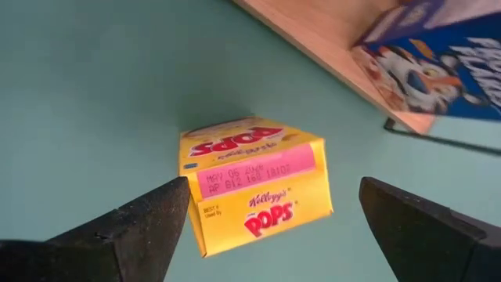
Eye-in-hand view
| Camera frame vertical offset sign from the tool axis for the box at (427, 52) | up |
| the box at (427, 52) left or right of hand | right |
